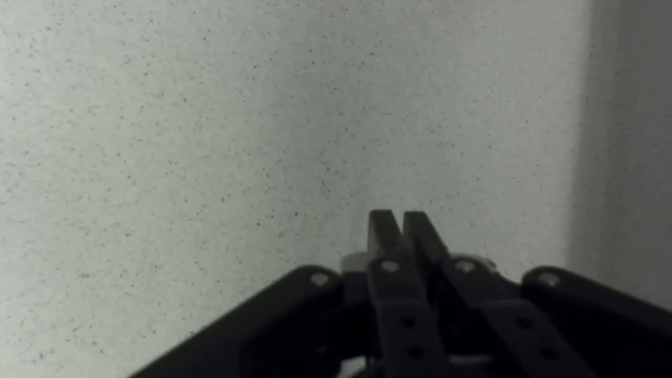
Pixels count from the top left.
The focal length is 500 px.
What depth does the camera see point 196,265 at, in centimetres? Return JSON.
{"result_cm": 32.0}
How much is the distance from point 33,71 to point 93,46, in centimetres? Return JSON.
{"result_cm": 3.6}
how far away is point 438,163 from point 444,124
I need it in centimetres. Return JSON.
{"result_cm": 3.2}
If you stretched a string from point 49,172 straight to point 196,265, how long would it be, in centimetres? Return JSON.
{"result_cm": 10.3}
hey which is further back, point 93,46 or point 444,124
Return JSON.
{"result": "point 444,124"}
